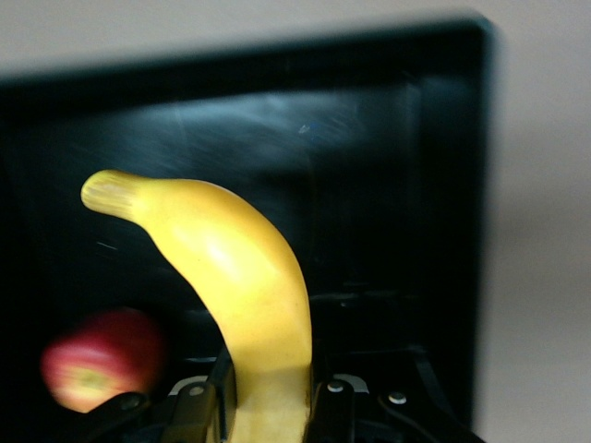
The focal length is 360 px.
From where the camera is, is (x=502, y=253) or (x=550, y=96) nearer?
(x=550, y=96)

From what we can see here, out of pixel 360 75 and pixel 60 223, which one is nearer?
pixel 360 75

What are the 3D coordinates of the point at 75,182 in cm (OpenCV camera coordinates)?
(-17.0, -3.3, 27.1)

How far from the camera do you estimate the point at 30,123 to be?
10.09 inches

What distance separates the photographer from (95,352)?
24.9 cm

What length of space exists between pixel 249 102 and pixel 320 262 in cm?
12.8

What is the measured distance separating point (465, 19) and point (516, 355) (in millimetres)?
264

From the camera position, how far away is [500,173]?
251 millimetres

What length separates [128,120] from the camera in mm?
253

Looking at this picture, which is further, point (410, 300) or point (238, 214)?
point (410, 300)

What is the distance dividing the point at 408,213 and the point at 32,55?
286 millimetres

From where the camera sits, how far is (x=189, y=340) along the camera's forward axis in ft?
1.012

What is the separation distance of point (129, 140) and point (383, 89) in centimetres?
18.3

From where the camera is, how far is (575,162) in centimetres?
24.6

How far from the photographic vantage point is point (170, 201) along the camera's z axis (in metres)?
0.125

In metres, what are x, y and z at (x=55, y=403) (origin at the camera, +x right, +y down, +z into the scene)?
(-0.193, 0.142, 0.283)

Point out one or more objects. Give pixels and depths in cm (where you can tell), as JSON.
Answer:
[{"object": "apple", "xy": [97, 370], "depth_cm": 24.7}, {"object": "box", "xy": [461, 185]}, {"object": "banana", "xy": [232, 277], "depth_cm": 12.2}]

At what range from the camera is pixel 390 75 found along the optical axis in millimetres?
234
